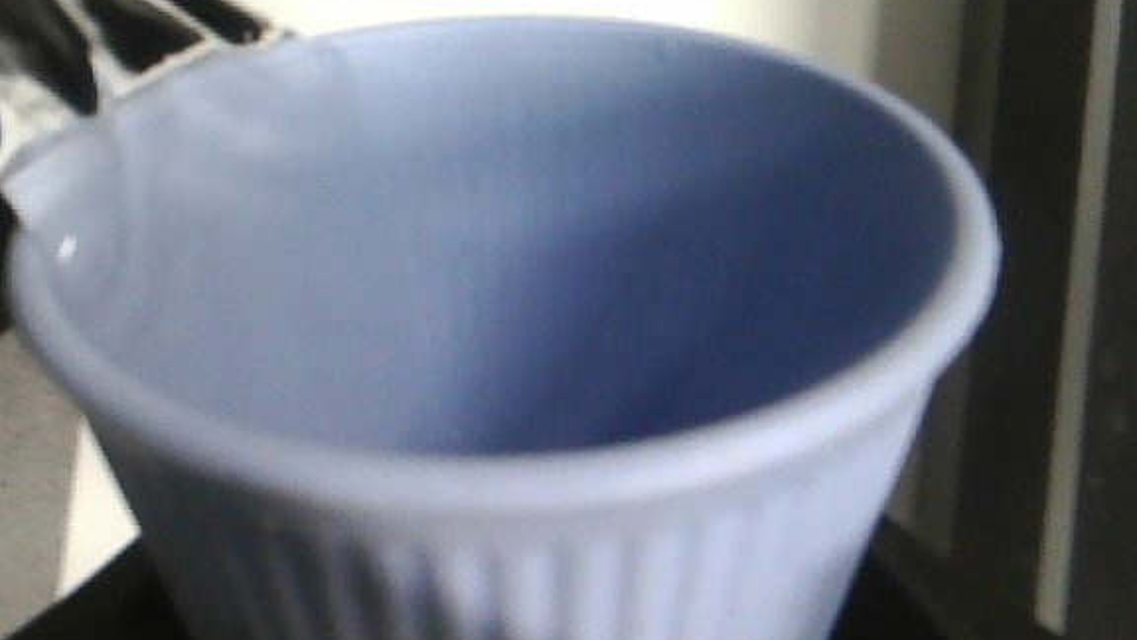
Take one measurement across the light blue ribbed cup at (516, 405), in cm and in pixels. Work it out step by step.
Real size ≈ 5.8 cm
Edge pixels: (83, 405), (922, 405)
Size in the image = 922 − 83 = 839 px
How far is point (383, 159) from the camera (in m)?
0.121
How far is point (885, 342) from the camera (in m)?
0.069
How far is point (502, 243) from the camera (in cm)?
13.1
